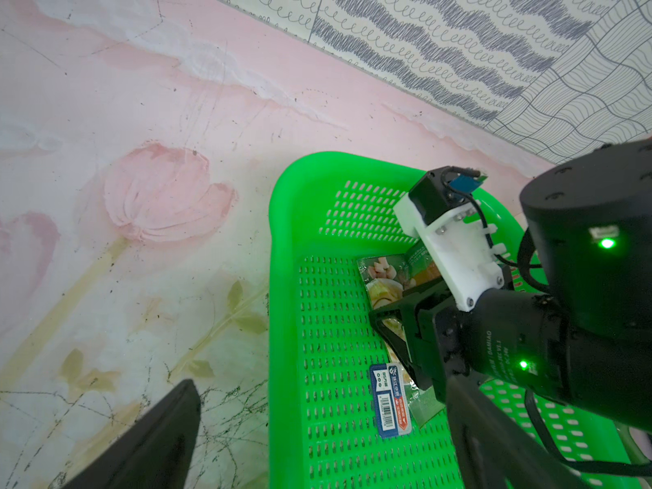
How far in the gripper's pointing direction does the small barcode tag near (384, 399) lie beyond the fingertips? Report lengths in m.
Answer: 0.097m
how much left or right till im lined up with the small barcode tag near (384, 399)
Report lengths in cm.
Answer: 5.5cm to the right
